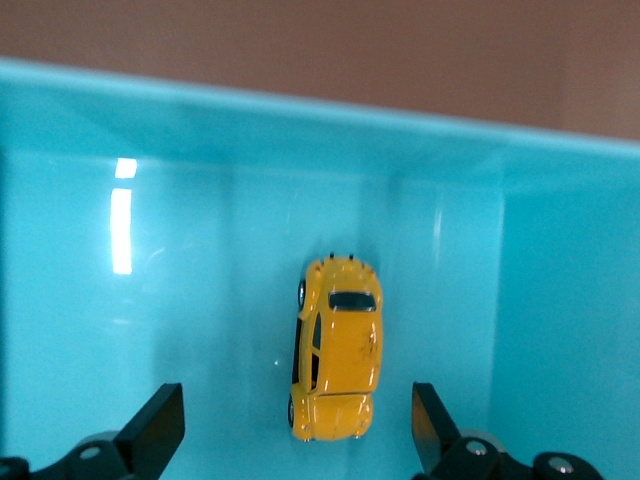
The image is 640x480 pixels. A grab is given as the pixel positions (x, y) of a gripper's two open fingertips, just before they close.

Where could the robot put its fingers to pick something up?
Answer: [[260, 341], [394, 333]]

